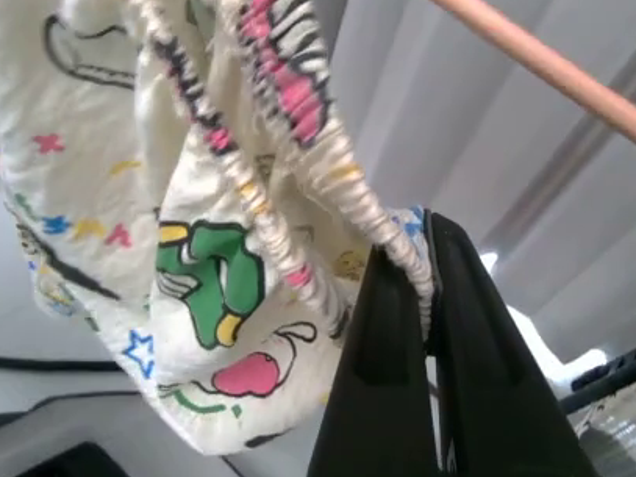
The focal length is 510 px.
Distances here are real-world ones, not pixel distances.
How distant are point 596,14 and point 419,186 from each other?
1.781ft

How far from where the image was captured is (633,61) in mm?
761

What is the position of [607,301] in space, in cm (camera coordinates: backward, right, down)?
(-99.1, 61.4, 13.3)

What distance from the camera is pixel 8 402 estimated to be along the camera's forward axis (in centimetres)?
92.4

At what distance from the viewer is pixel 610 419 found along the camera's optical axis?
2.371 feet

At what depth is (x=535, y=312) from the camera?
3.711 feet

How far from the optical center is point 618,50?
768mm

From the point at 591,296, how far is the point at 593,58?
49.9 cm

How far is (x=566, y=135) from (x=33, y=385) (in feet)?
3.556

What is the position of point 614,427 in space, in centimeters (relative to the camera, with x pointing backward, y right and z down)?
(-73.5, 47.1, 30.2)

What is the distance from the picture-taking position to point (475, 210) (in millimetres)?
1136

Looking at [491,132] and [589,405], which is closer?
[589,405]

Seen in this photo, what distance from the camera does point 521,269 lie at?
1.119 metres

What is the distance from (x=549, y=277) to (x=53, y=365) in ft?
3.362

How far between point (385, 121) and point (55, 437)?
0.876m

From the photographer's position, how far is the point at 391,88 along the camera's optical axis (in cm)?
110.5

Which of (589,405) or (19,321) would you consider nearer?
(589,405)

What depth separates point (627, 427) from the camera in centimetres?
73.0

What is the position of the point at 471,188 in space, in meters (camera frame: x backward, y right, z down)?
(-1.109, 0.350, -0.113)

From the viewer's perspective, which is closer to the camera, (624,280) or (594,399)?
(594,399)

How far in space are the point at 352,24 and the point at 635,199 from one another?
67.9 centimetres
